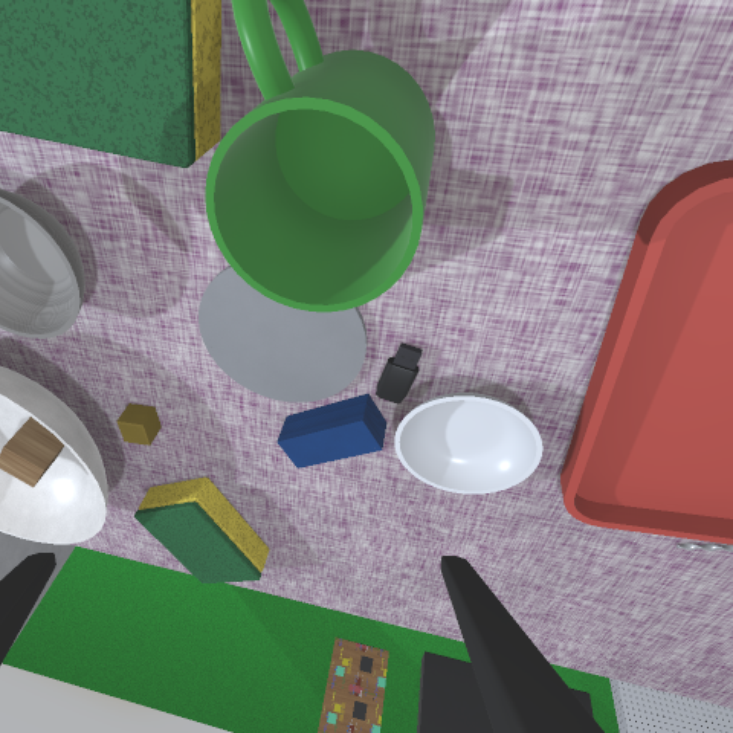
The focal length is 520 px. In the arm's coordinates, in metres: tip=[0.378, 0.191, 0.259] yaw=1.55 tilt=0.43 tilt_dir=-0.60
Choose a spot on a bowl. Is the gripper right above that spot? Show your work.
Bowl: at (468, 443)
Spot straight below the gripper: (360, 241)
Gap right in the picture ≈ 0.075 m
Gap up in the picture ≈ -0.118 m
Picture right, in the arm's axes = (cos(yaw), sin(yaw)) = (cos(1.55), sin(1.55)) = (0.021, 1.000)
Picture up, in the arm's axes = (-sin(yaw), cos(yaw)) = (-1.000, 0.021)
Move = gap right × picture right + gap up × picture up = 0.075 × (0.021, 1.000) + (-0.118) × (-1.000, 0.021) = (0.120, 0.073) m
Target = tip + move = (0.378, 0.191) + (0.120, 0.073) = (0.498, 0.264) m
Distance to move = √(0.120² + 0.073²) = 0.140 m
Lined up (within 0.02 m)? 0.140 ≥ 0.02, so no
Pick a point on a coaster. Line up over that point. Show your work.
Coaster: at (280, 342)
Spot straight below the gripper: (360, 241)
Gap right in the picture ≈ -0.040 m
Gap up in the picture ≈ -0.066 m
Picture right, in the arm's axes = (cos(yaw), sin(yaw)) = (cos(1.55), sin(1.55)) = (0.021, 1.000)
Picture up, in the arm's axes = (-sin(yaw), cos(yaw)) = (-1.000, 0.021)
Move = gap right × picture right + gap up × picture up = -0.040 × (0.021, 1.000) + (-0.066) × (-1.000, 0.021) = (0.065, -0.041) m
Target = tip + move = (0.378, 0.191) + (0.065, -0.041) = (0.443, 0.150) m
Distance to move = √(0.065² + (-0.041)²) = 0.077 m
Lined up before the move (within 0.02 m)? 0.077 ≥ 0.02, so no
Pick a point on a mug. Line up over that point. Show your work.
Mug: at (321, 170)
Spot straight below the gripper: (360, 241)
Gap right in the picture ≈ -0.020 m
Gap up in the picture ≈ 0.034 m
Picture right, in the arm's axes = (cos(yaw), sin(yaw)) = (cos(1.55), sin(1.55)) = (0.021, 1.000)
Picture up, in the arm's axes = (-sin(yaw), cos(yaw)) = (-1.000, 0.021)
Move = gap right × picture right + gap up × picture up = -0.020 × (0.021, 1.000) + 0.034 × (-1.000, 0.021) = (-0.034, -0.019) m
Target = tip + move = (0.378, 0.191) + (-0.034, -0.019) = (0.344, 0.172) m
Distance to move = √((-0.034)² + (-0.019)²) = 0.039 m
Lined up before the move (within 0.02 m)? 0.039 ≥ 0.02, so no
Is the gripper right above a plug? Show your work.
Plug: at (399, 374)
Spot straight below the gripper: (360, 241)
Gap right in the picture ≈ 0.028 m
Gap up in the picture ≈ -0.071 m
Picture right, in the arm's axes = (cos(yaw), sin(yaw)) = (cos(1.55), sin(1.55)) = (0.021, 1.000)
Picture up, in the arm's axes = (-sin(yaw), cos(yaw)) = (-1.000, 0.021)
Move = gap right × picture right + gap up × picture up = 0.028 × (0.021, 1.000) + (-0.071) × (-1.000, 0.021) = (0.072, 0.027) m
Target = tip + move = (0.378, 0.191) + (0.072, 0.027) = (0.450, 0.218) m
Distance to move = √(0.072² + 0.027²) = 0.077 m
Lined up (within 0.02 m)? 0.077 ≥ 0.02, so no
